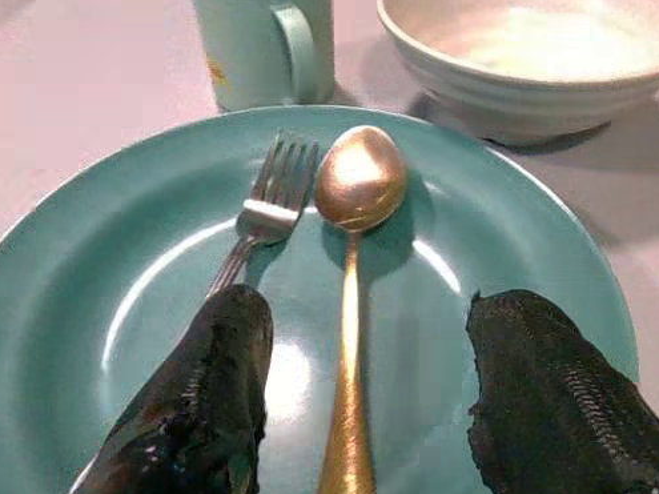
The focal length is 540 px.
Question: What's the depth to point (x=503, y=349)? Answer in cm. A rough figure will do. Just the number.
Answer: 8

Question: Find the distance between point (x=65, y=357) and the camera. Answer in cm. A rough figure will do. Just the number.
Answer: 19

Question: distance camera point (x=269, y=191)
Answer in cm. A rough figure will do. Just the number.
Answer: 23

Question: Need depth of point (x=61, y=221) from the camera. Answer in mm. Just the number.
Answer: 216

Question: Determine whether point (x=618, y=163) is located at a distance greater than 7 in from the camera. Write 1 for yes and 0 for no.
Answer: 1

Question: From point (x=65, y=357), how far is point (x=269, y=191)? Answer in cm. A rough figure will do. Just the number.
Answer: 10

